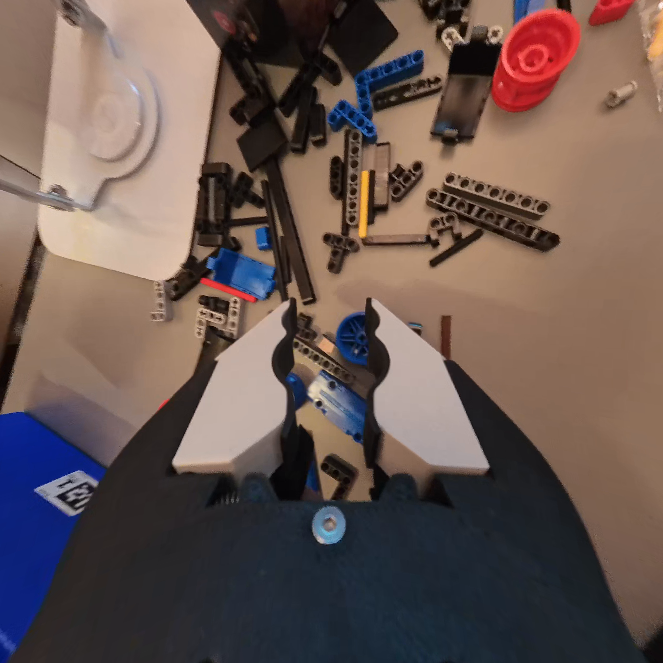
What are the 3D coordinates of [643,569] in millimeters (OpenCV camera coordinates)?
(159, 121, 142)

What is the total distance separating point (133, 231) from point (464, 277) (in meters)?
0.247

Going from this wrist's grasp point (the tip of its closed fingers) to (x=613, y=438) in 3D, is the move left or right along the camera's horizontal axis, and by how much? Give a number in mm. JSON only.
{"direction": "right", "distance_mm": 145}

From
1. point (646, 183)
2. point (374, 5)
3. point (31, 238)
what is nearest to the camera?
point (646, 183)

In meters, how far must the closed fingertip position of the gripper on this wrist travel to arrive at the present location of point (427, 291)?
0.059

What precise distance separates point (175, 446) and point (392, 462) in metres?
0.053

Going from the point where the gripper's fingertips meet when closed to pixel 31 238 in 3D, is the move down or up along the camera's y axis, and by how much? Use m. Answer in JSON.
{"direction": "up", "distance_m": 0.072}

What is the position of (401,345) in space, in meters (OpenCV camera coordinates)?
(0.025, 0.005, 0.100)

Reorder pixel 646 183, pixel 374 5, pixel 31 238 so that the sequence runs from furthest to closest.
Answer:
1. pixel 31 238
2. pixel 374 5
3. pixel 646 183

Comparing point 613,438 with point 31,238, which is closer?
point 613,438

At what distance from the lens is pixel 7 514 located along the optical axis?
182 millimetres

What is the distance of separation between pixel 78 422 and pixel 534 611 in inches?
13.47

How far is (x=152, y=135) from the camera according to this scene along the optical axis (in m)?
0.205

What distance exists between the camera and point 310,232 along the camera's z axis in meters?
0.184

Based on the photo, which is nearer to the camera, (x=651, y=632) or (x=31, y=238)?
(x=651, y=632)

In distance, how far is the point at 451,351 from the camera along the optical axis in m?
0.163

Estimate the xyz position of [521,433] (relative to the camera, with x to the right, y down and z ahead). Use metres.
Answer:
(0.047, 0.025, 0.069)

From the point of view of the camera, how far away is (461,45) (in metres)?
0.139

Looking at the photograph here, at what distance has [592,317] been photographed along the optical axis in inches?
5.64

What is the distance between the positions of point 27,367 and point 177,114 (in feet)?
0.908

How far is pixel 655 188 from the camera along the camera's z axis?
133 millimetres

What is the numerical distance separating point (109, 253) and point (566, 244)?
0.318 m

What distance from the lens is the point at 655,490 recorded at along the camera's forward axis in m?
0.139

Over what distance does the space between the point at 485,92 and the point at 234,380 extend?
0.632ft

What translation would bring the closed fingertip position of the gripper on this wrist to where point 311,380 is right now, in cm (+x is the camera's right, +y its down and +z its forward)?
(-1.4, 4.9, 3.8)

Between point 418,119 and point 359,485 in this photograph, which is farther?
point 359,485

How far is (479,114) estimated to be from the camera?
0.492 ft
